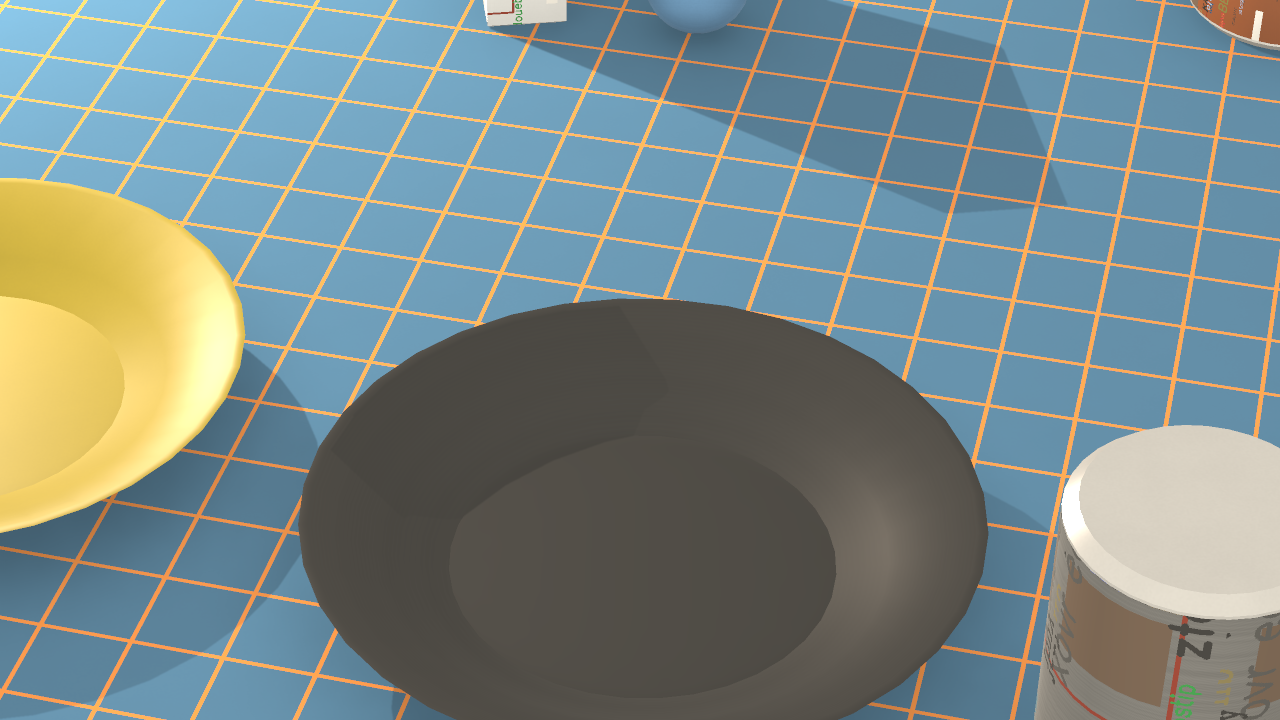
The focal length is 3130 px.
### What is the depth value of the plate @ (643, 519), in centimetres?
About 96 centimeters from the camera.

### please estimate depth for the spot at pixel (328, 287)
Measure in centimetres.
Maybe 106 centimeters.

### Estimate the distance that separates the spot at pixel (177, 60) and the spot at pixel (595, 505). Measure in centimetres.
Around 30 centimeters.

### For this photo, is the spot at pixel (177, 60) or the spot at pixel (595, 505) closer to the camera?
The spot at pixel (595, 505), I think.

### Depth reading at the spot at pixel (483, 644), in centimetres?
Roughly 92 centimeters.

### Estimate the camera's range to the spot at pixel (22, 178). Measure in centimetres.
107 centimeters or so.

### How far is the spot at pixel (654, 373) from the plate @ (643, 519), in centimetres?
Around 6 centimeters, point to point.

### How far do you reckon the spot at pixel (483, 644) is from the spot at pixel (22, 178), in centimetres?
About 26 centimeters.

